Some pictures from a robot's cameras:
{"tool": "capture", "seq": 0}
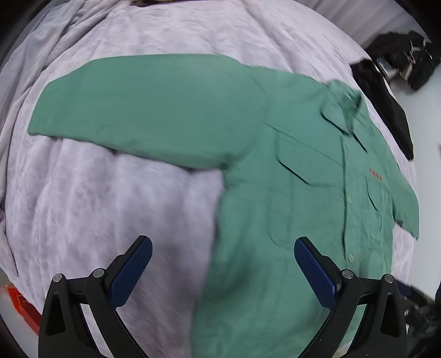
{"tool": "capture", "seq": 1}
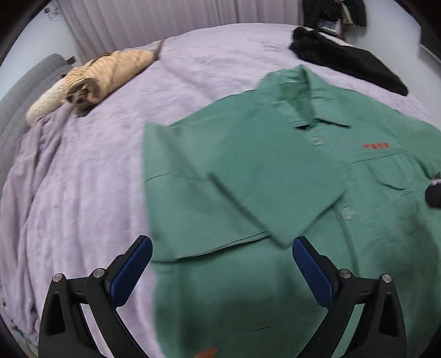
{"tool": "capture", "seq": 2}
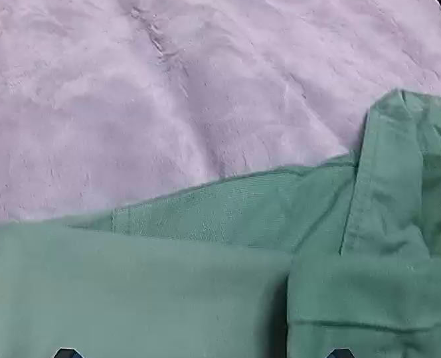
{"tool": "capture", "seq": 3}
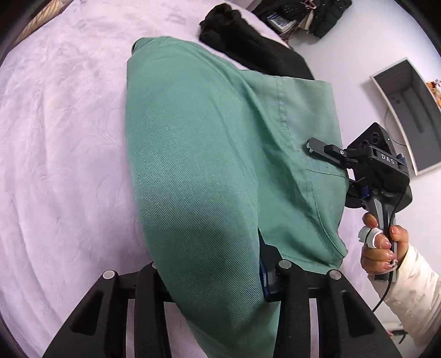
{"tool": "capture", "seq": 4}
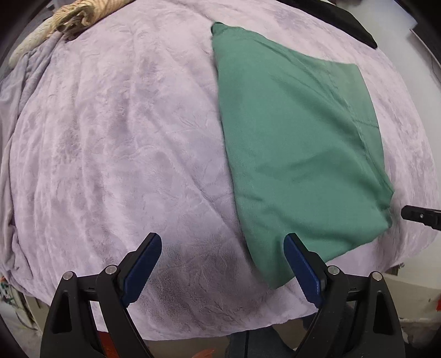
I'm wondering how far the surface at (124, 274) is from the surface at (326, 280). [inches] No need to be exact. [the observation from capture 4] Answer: approximately 4 in
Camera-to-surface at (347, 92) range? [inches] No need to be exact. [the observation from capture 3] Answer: approximately 34 in
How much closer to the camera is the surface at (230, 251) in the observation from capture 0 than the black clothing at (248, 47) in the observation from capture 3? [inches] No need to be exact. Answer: 3 in
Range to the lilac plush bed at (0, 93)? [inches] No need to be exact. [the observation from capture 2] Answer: approximately 9 in
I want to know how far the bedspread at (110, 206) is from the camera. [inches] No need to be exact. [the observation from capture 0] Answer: approximately 7 in
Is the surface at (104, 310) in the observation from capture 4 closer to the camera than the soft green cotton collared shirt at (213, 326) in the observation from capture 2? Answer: yes
